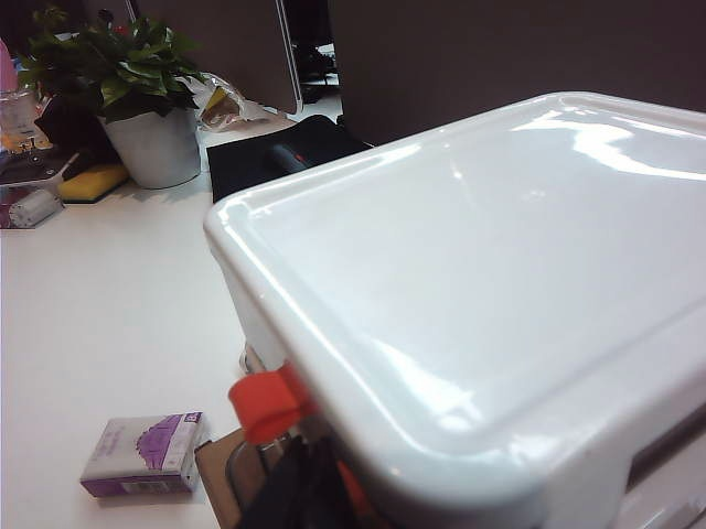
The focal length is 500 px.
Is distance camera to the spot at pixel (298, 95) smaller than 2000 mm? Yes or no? Yes
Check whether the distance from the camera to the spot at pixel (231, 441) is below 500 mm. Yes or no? Yes
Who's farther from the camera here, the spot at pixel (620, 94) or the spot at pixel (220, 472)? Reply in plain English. Checking the spot at pixel (620, 94) against the spot at pixel (220, 472), the farther from the camera turns out to be the spot at pixel (620, 94).
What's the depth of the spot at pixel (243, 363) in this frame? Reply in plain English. Judging by eye, the spot at pixel (243, 363) is 459 mm from the camera.
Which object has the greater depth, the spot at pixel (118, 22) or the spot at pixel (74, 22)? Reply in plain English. Of the spot at pixel (118, 22) and the spot at pixel (74, 22), the one sitting further away is the spot at pixel (74, 22).
